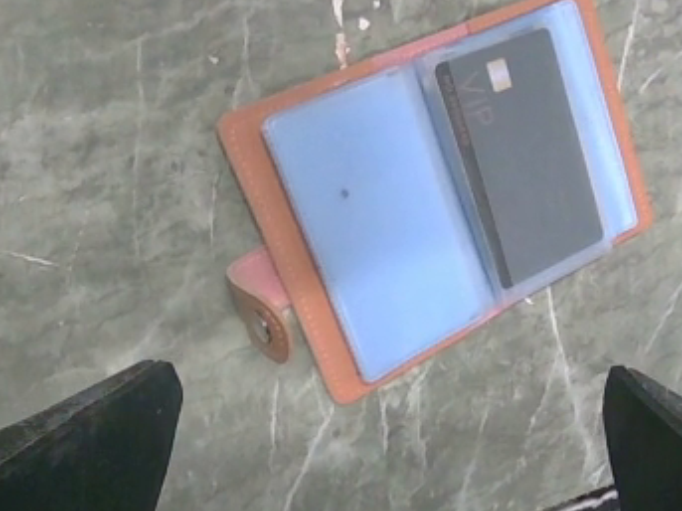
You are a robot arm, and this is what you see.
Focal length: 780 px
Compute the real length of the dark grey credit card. Approximately 85 mm
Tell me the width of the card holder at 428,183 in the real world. Approximately 100 mm
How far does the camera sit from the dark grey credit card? Approximately 284 mm
